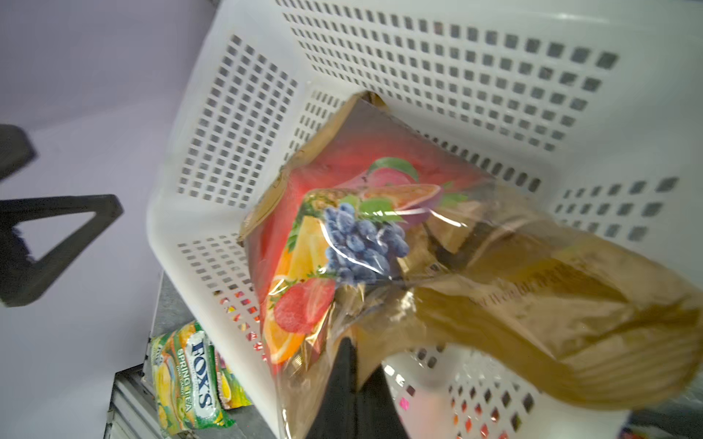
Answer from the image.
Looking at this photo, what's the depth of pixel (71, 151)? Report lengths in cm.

36.7

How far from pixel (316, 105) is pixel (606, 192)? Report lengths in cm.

26.4

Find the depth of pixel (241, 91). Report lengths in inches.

10.0

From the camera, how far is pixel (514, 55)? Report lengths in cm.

13.5

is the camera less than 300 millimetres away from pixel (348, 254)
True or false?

true

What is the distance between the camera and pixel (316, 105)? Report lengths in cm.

29.1

